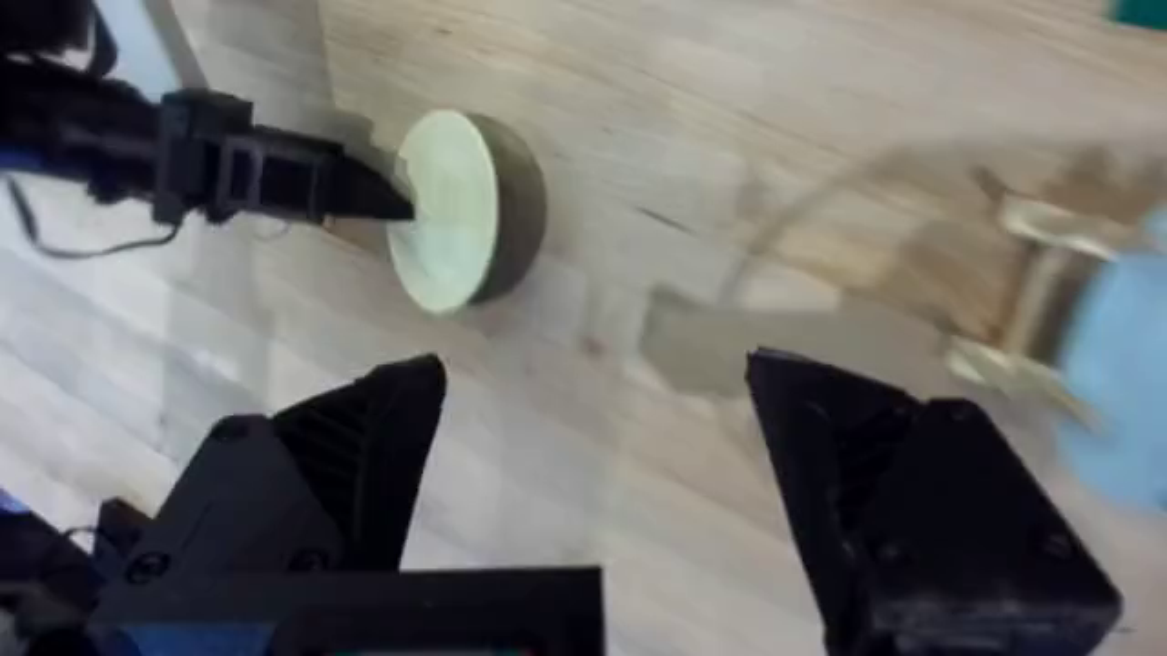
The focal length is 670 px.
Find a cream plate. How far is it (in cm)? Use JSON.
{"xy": [447, 208], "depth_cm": 38.9}
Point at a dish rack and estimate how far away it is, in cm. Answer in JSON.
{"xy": [1040, 274], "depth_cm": 30.2}
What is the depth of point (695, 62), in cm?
35.4
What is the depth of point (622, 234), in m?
0.378
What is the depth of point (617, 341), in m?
0.386
